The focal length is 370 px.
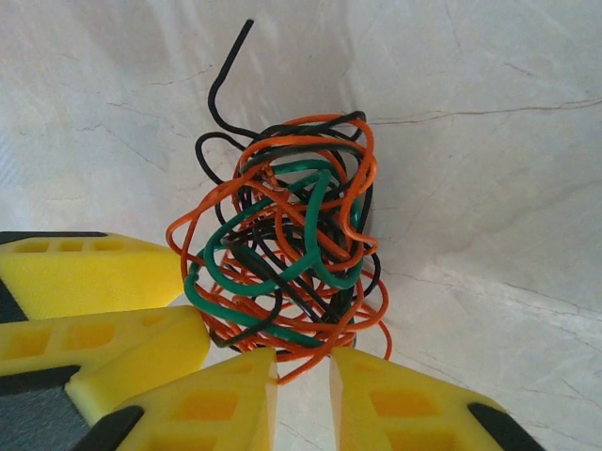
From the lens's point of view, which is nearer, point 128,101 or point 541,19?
point 541,19

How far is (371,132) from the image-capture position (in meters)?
0.105

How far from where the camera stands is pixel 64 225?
11.85 inches

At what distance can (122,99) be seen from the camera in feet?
0.631

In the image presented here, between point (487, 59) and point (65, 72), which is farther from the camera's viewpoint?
point (65, 72)

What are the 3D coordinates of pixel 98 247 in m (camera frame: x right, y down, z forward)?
(-0.076, 0.008, 0.141)

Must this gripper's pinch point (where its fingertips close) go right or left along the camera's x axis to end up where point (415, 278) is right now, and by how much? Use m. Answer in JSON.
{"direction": "right", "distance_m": 0.038}

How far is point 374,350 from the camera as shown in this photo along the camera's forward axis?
0.143 meters

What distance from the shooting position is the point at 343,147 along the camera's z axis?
0.330 feet

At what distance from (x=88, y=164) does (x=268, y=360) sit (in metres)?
0.216

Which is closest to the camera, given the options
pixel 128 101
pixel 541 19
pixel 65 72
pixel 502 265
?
pixel 541 19

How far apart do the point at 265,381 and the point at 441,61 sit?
90 millimetres

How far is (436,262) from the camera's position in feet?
0.381

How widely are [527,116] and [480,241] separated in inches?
1.40

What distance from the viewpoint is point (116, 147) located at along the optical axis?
0.212 m

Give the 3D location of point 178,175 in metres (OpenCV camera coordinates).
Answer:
(-0.059, -0.026, 0.184)

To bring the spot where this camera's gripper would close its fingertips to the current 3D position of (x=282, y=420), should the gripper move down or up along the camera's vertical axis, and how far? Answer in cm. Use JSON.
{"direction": "down", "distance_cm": 6.9}

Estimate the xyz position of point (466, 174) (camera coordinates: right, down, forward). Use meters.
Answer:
(0.047, -0.015, 0.102)

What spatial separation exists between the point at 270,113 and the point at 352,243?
61 millimetres

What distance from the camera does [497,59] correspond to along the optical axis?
0.294 feet

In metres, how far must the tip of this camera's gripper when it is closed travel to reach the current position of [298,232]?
0.037

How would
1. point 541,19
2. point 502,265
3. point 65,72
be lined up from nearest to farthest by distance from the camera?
point 541,19, point 502,265, point 65,72

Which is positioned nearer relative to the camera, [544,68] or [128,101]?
[544,68]

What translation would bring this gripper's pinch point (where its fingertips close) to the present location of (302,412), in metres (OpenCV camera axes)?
(0.001, 0.058, 0.091)

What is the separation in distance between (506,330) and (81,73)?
242 millimetres

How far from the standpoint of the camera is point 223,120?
0.500ft

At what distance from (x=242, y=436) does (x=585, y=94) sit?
3.90 inches
